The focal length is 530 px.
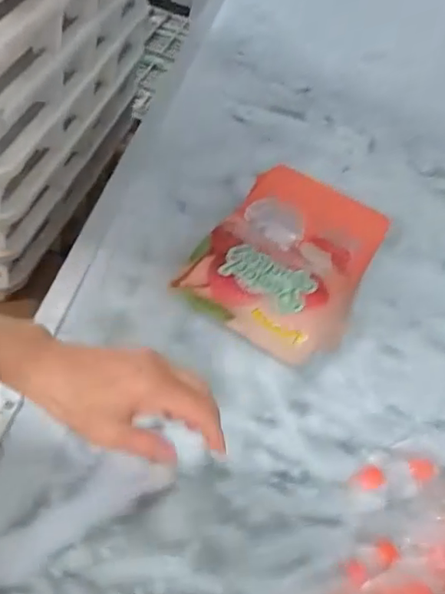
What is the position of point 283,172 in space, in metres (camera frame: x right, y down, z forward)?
(0.072, -0.150, 0.708)

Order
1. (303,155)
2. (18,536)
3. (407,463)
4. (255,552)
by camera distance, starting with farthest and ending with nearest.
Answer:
1. (303,155)
2. (407,463)
3. (255,552)
4. (18,536)

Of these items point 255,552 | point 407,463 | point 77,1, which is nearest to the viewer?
point 255,552

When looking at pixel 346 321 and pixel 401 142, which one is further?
pixel 401 142

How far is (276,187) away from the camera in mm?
685

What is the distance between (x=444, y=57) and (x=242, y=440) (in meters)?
1.377

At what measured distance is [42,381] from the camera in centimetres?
32.9

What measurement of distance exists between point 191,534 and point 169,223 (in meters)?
0.349

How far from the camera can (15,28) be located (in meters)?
0.509

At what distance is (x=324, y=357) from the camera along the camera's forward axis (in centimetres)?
55.2

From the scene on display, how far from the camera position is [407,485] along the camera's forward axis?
48.2 centimetres

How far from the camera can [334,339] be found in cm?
56.6

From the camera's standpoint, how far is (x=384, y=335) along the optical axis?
60.3cm

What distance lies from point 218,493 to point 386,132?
0.608 m

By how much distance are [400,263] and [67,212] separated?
0.475 m

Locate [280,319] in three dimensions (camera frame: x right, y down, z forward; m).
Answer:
(0.057, 0.025, 0.555)

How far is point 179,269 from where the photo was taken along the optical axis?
57.1 centimetres

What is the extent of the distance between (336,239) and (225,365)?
0.734 ft

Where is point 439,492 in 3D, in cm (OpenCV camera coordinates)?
(19.0, 17.3, 47.4)

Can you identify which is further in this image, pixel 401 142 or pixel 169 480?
pixel 401 142

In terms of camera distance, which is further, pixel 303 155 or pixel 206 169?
pixel 303 155

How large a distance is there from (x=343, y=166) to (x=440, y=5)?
0.999m

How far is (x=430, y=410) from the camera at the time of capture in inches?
21.67
